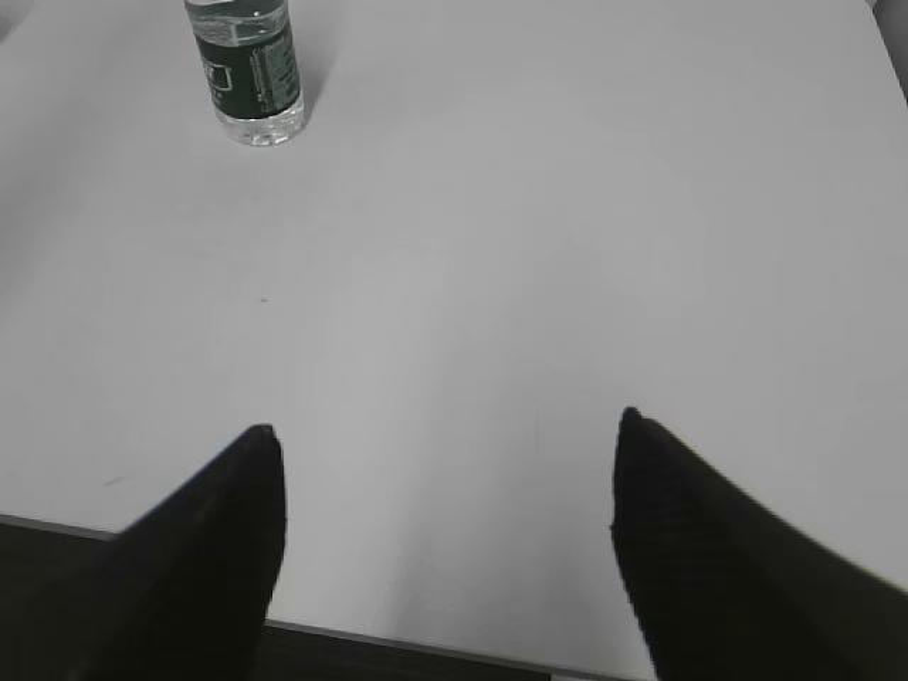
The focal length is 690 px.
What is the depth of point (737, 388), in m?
0.391
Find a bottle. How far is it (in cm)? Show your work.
Location: (244, 36)
Endpoints: (207, 76), (295, 61)
Size in the image = √((295 - 207)² + (76 - 61)²) = 89 px
Actual size ≈ 5.3 cm
Depth = focal length × actual size / size in the image = 690 × 5.3 / 89 = 41.1 cm
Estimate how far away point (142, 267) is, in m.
0.416
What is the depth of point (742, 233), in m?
0.457
